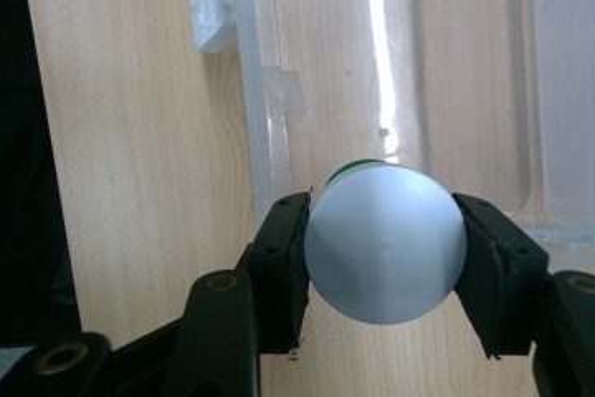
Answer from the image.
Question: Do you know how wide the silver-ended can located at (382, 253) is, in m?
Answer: Around 0.040 metres.

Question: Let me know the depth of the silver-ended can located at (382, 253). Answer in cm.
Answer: Around 8.7 centimetres.

